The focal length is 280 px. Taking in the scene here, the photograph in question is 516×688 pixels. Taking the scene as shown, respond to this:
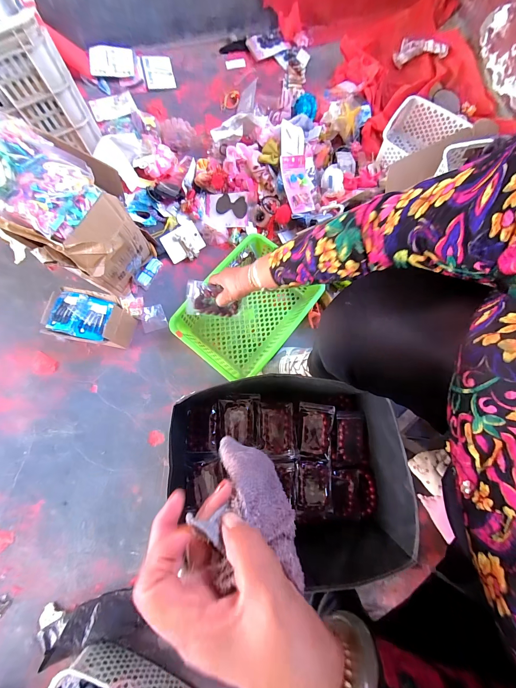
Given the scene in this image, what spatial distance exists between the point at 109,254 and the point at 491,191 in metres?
0.589

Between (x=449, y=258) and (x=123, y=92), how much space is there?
1.141 meters

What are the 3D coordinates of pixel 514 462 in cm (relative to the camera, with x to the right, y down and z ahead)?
(16.2, 7.5, 17.4)

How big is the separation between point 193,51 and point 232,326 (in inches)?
38.89

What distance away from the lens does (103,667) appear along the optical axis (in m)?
0.504

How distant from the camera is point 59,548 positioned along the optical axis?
1.965ft

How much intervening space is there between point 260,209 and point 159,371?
498 millimetres

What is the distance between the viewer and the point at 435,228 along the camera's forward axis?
0.228 m

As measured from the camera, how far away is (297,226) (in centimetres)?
75.8

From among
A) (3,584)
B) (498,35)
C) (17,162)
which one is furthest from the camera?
(498,35)

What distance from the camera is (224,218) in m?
0.752

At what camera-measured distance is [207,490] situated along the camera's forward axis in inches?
23.36

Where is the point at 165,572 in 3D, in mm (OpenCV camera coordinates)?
(-55, 136, 164)

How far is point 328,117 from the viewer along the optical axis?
0.810m

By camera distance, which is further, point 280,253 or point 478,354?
point 280,253

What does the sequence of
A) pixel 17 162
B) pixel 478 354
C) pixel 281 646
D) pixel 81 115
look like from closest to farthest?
pixel 281 646, pixel 478 354, pixel 17 162, pixel 81 115

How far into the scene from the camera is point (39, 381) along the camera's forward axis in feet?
2.164

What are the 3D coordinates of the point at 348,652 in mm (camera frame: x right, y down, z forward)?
(55, 187, 167)

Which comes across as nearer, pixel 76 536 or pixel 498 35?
pixel 76 536

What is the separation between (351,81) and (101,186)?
0.869 meters

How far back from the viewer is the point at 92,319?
587mm

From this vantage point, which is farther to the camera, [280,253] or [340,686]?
[280,253]

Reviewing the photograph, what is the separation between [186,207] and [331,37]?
845 millimetres
